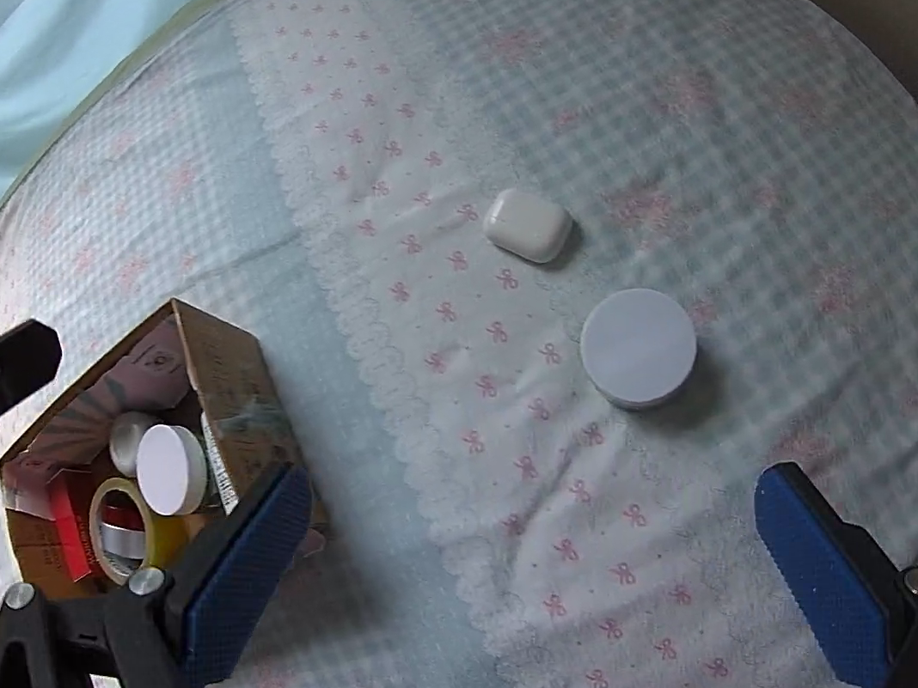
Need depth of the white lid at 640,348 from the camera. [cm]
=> 30.2
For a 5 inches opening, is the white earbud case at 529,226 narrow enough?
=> Yep
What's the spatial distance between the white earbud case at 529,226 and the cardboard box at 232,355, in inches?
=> 9.1
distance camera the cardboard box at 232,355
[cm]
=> 33.5
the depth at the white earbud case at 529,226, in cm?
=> 35.7
